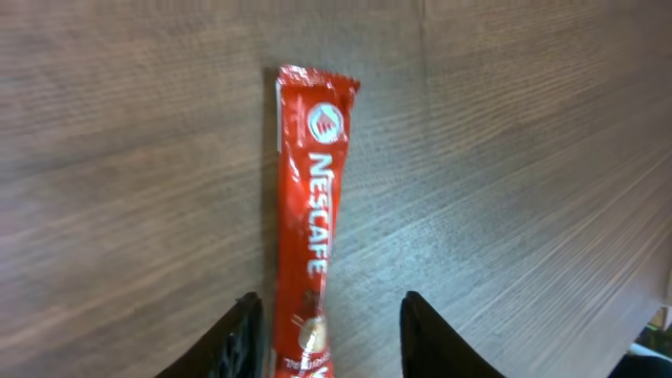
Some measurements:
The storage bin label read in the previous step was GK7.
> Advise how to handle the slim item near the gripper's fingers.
Pinch it gently across its narrow width so the packaging doesn't tear.
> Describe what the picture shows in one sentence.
A slim red Nescafe sachet lies on a brown wood-grained surface, with two dark gripper fingers at the bottom edge.
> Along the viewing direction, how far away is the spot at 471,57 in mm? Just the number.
180
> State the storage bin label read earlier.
Bin label GK7
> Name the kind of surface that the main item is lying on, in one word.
Table
